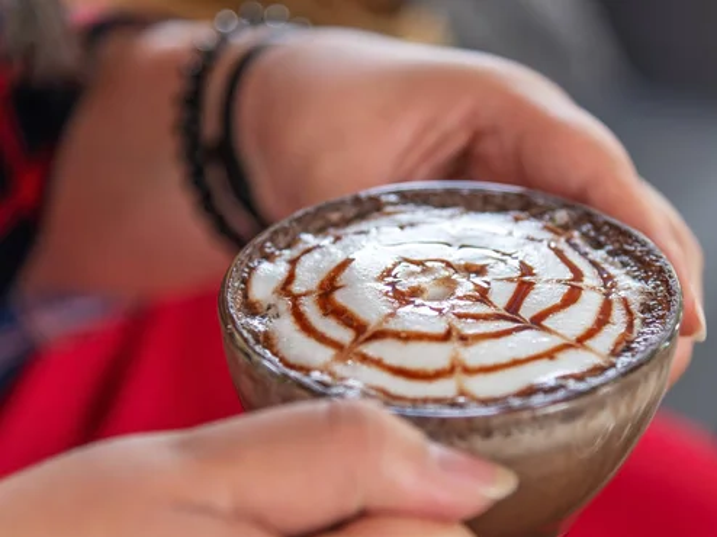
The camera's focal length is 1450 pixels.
Q1. Guess how far the cup rim @ [441, 411] is from the lens.
A1. The depth is 25.4 cm.

Q2. Give me the range from the camera to the cappuccino @ [469, 334].
A2. The depth is 27.6 cm.

Q3. Tell me the distance between the cup rim @ [441, 411] and the cappuccino @ [469, 334].
A3. Looks like 2.6 cm.

